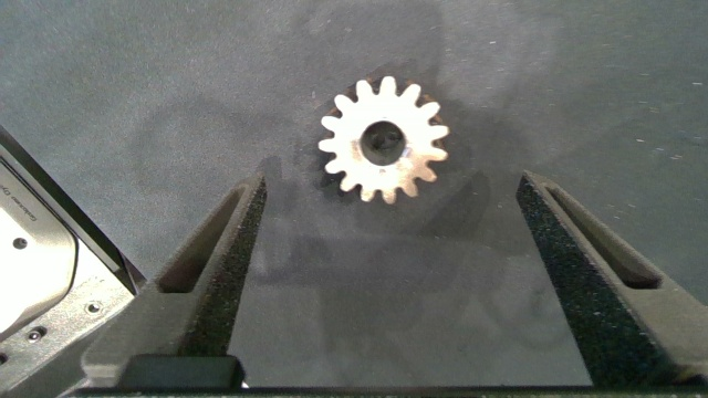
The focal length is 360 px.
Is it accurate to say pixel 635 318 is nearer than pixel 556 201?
Yes

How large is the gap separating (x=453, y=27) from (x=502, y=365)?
0.16m

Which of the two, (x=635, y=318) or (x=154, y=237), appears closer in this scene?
(x=635, y=318)

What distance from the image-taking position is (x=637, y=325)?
0.07m

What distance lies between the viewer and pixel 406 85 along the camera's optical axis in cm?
13.3

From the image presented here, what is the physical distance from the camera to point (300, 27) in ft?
0.42

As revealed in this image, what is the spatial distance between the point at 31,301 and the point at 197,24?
0.22m

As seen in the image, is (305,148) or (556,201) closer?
(556,201)

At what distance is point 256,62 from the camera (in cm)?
13.4

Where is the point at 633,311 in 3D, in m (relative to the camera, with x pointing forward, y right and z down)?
(0.071, 0.055, 0.022)

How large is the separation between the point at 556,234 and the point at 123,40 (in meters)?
0.16

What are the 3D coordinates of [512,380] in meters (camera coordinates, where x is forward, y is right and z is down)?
(0.182, 0.078, 0.092)

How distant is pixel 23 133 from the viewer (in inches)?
5.92

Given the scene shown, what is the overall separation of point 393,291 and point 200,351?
0.344 feet

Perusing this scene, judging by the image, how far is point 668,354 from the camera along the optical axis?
63 mm

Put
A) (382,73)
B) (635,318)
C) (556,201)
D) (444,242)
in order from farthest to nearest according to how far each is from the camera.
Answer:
(444,242)
(382,73)
(556,201)
(635,318)

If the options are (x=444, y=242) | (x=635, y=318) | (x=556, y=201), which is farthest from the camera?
(x=444, y=242)

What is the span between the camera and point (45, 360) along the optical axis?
0.25 meters

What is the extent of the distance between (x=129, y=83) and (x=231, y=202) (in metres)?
0.07

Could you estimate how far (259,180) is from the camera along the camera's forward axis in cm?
13.3

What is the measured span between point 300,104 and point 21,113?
11.7cm

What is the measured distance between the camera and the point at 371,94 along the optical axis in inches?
4.38

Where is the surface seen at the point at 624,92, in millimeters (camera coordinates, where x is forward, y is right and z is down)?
(129, 96, -39)
